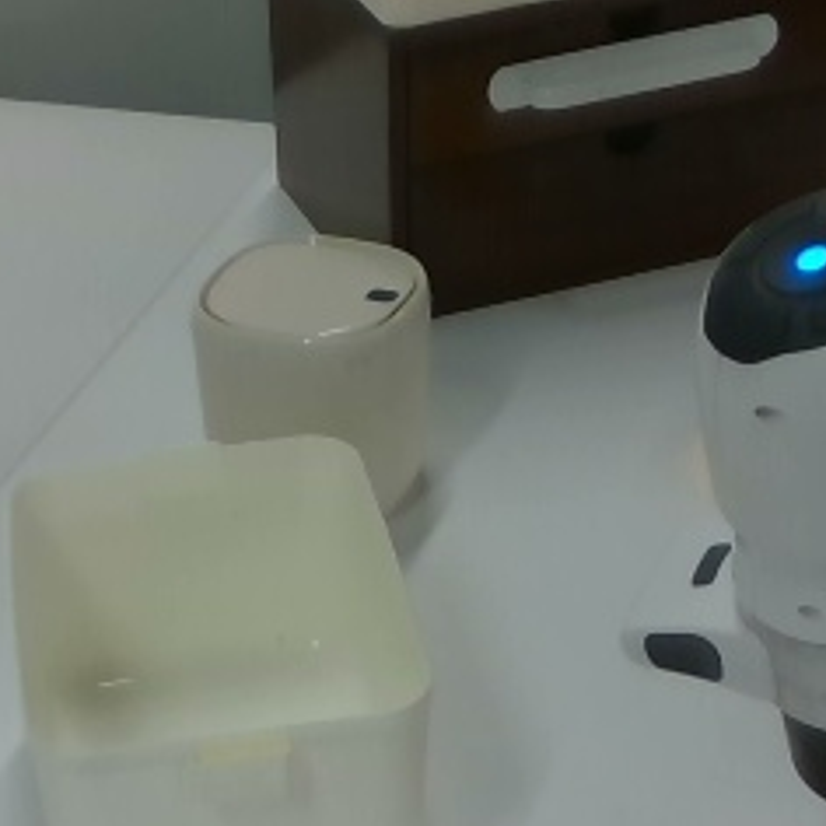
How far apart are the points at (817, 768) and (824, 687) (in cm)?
6.0
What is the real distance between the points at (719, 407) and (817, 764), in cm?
17.2
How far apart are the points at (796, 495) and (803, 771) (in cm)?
16.2
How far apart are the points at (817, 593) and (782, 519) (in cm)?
3.6
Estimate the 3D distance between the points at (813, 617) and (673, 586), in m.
0.079
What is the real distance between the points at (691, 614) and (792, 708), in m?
0.048
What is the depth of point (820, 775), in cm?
77.5
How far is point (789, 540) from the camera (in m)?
0.678
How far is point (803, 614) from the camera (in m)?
0.704
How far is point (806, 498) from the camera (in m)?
0.660
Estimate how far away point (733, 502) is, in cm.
68.8
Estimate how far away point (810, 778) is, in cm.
78.5
